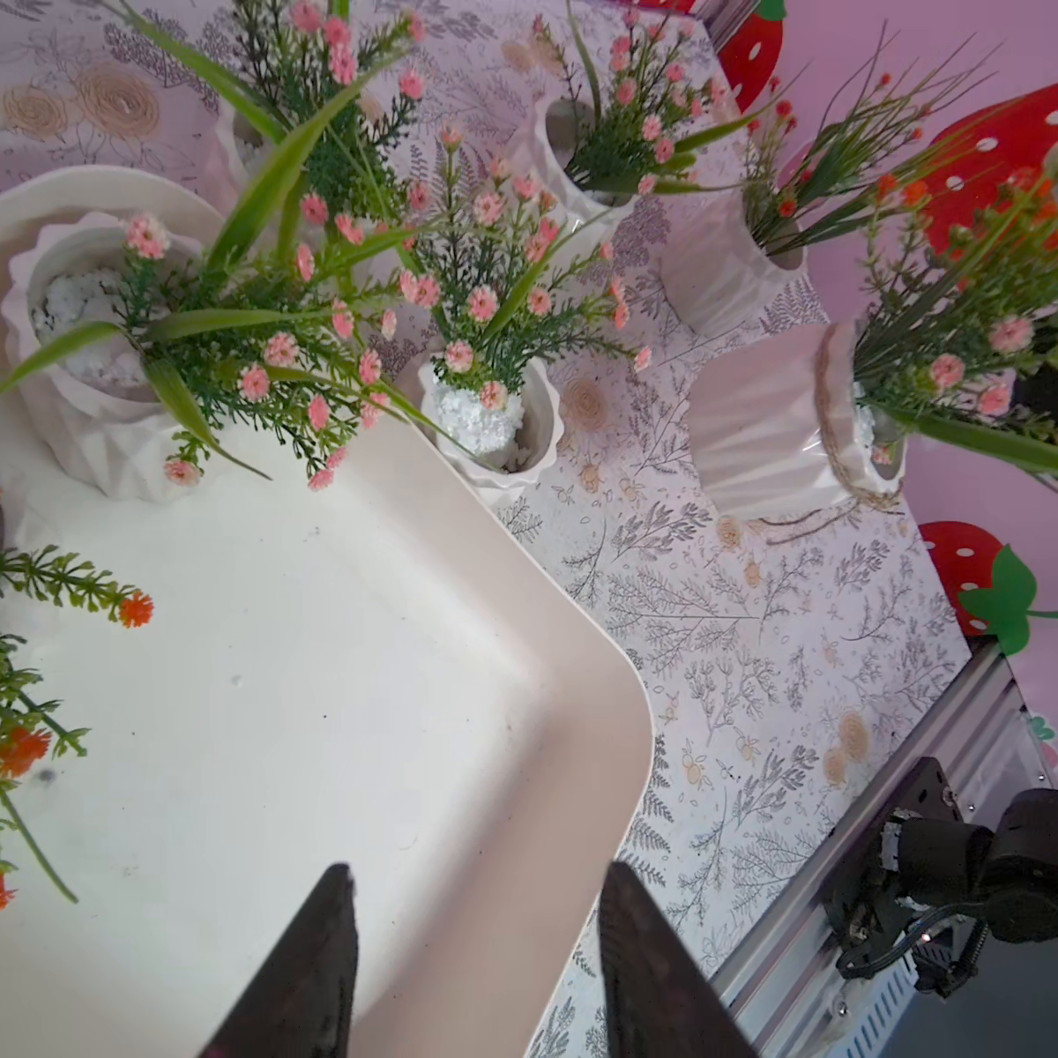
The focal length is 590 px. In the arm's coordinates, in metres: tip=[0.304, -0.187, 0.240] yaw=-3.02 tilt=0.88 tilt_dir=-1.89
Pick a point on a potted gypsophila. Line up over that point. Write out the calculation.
Potted gypsophila: at (486, 273)
Going straight down, the gripper lands at: (277, 791)
Gap right in the image ≈ 0.044 m
Gap up in the image ≈ 0.191 m
Image right, in the arm's axes = (cos(yaw), sin(yaw)) = (cos(-3.02), sin(-3.02)) = (-0.993, -0.121)
Image up, in the arm's axes = (-sin(yaw), cos(yaw)) = (0.121, -0.993)
Move = gap right × image right + gap up × image up = 0.044 × (-0.993, -0.121) + 0.191 × (0.121, -0.993) = (-0.021, -0.195) m
Goal = tip + move = (0.304, -0.187) + (-0.021, -0.195) = (0.283, -0.382) m
Length of the move = √((-0.021)² + (-0.195)²) = 0.196 m
Lined up before the move (within 0.02 m)? 0.196 ≥ 0.02, so no
